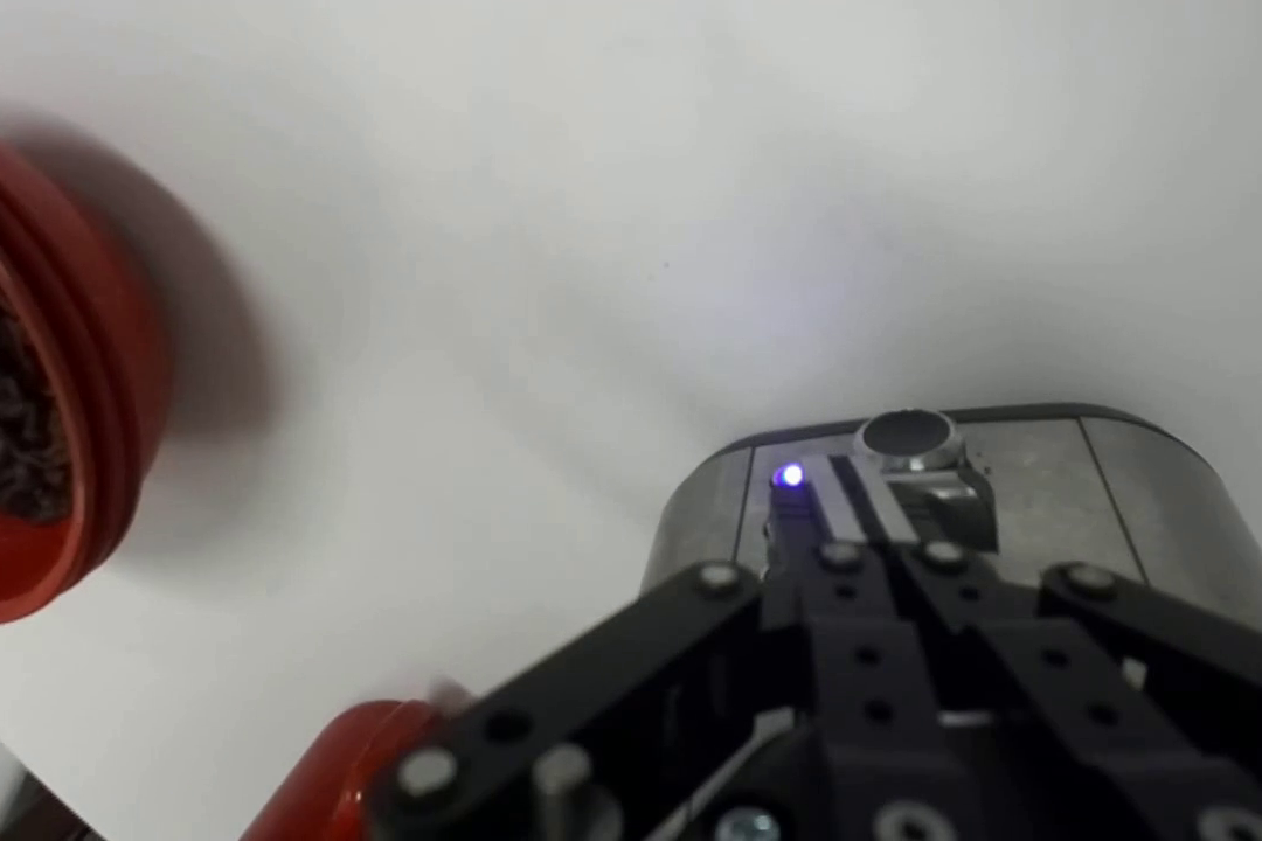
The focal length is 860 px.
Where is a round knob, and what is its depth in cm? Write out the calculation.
Pixel: (908, 439)
Edges: (854, 440), (962, 440)
Span in pixels = 962 - 854 = 108 px
True span ≈ 2.3 cm
Depth = focal length × true span / span in pixels = 860 × 2.3 / 108 = 18.3 cm
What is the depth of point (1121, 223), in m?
0.204
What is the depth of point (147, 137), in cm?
25.5
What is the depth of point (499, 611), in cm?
30.7
